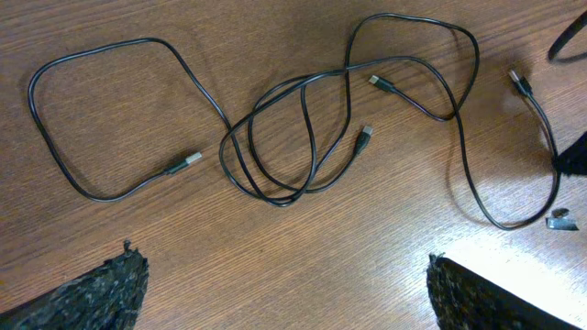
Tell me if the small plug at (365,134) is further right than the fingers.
yes
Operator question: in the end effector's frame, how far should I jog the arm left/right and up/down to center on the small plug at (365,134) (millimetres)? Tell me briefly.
You'd move 67 millimetres to the right and 24 millimetres down.
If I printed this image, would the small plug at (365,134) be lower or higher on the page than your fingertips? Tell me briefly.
In the image, the small plug at (365,134) appears higher than the fingertips.
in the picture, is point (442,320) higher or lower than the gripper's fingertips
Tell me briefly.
Point (442,320) is lower in the picture.
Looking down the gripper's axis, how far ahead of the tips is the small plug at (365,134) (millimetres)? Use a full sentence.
The fingertips would draw level with the small plug at (365,134) after a forward move of 193 millimetres.
